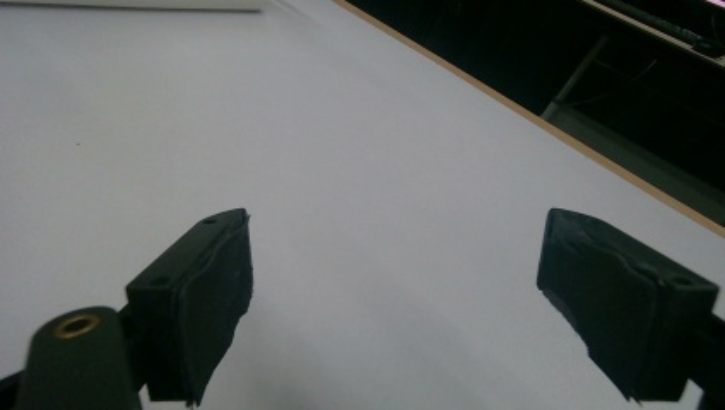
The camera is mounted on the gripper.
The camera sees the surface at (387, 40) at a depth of 45.7 centimetres.
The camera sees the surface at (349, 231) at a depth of 20.0 centimetres.
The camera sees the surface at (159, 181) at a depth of 18.2 centimetres.
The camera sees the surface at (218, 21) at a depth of 34.0 centimetres.
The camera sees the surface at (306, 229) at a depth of 19.0 centimetres.
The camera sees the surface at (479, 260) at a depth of 21.7 centimetres.
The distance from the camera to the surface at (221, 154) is 21.1 centimetres.
